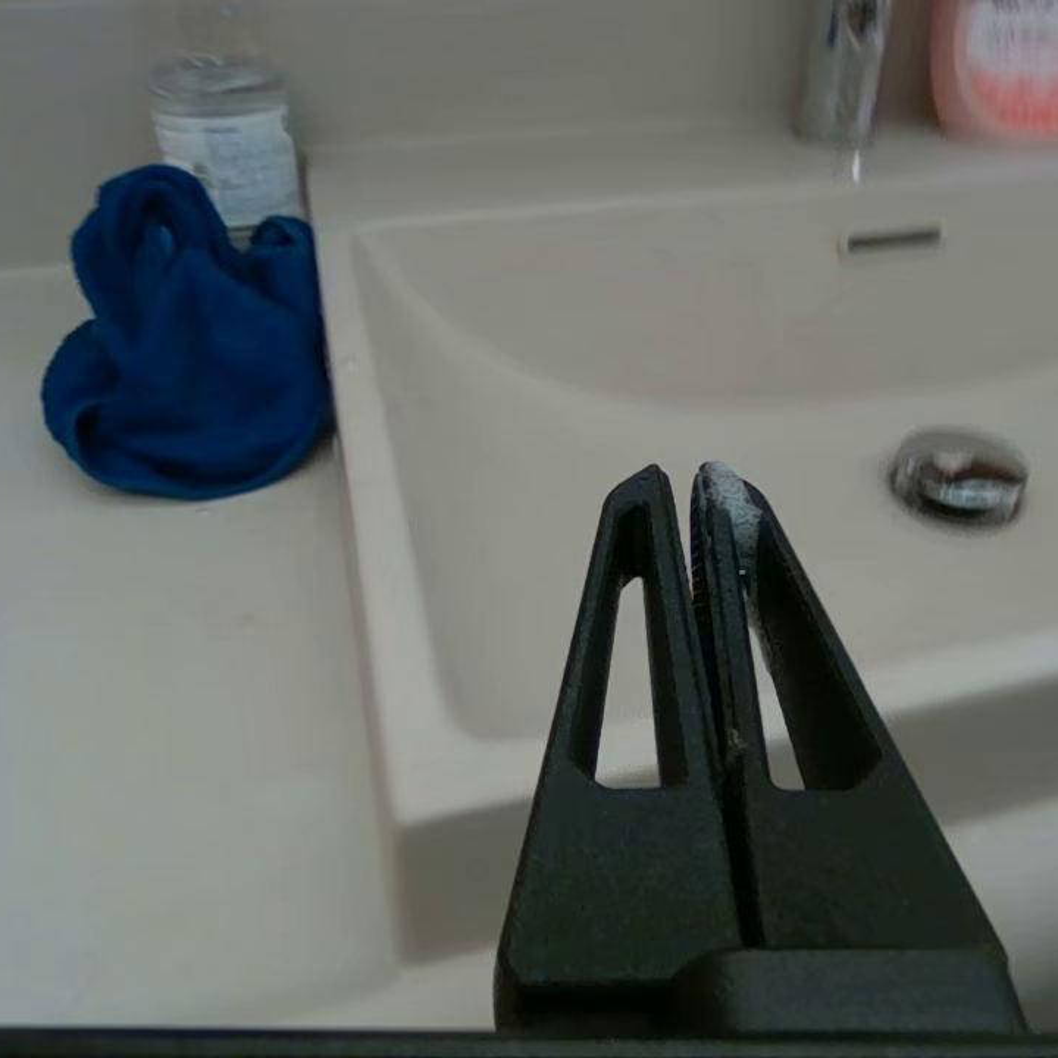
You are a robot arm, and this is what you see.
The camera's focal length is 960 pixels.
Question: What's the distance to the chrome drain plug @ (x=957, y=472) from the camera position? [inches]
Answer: 19.1 in

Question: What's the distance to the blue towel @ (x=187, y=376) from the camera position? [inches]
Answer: 14.6 in

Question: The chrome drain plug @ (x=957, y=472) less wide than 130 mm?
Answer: Yes

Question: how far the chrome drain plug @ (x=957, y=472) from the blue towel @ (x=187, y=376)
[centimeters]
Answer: 36.3 cm

